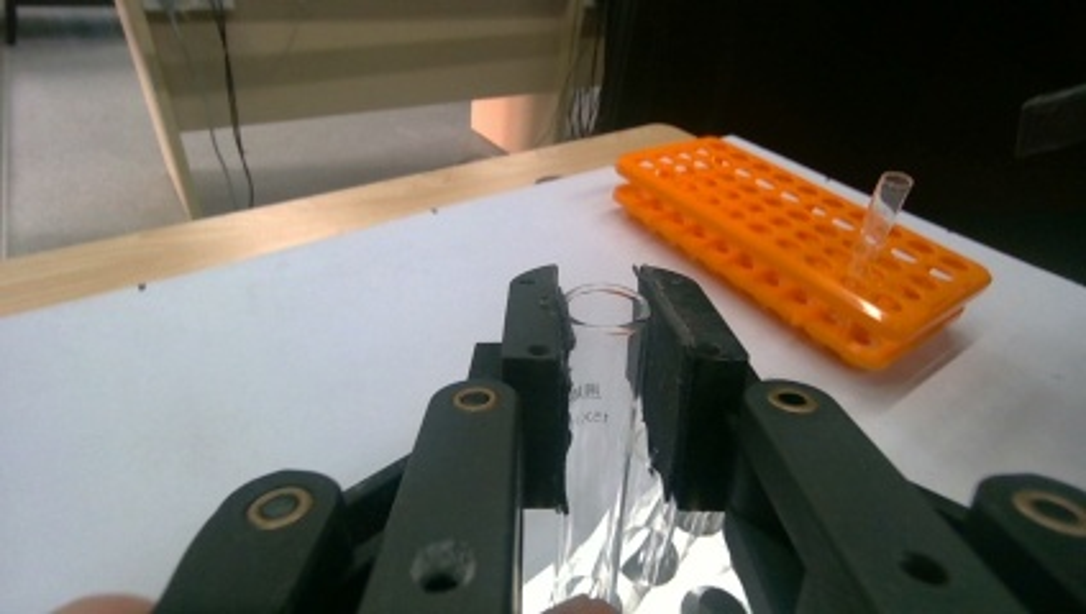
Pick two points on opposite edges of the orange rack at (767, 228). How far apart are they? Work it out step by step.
Real span ≈ 23.8 cm
Edges: (619, 166), (940, 326)
Span in the image = √((940 − 619)² + (326 − 166)²) = 359 px
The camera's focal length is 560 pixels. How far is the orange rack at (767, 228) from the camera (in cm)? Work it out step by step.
Depth = focal length × real span ÷ span in the image = 560 × 23.8 ÷ 359 = 37.1 cm
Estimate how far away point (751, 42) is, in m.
1.238
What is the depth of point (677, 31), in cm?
138.9
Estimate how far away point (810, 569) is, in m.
0.056
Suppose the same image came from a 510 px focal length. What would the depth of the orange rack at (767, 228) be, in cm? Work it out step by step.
Depth = focal length × real span ÷ span in the image = 510 × 23.8 ÷ 359 = 33.8 cm
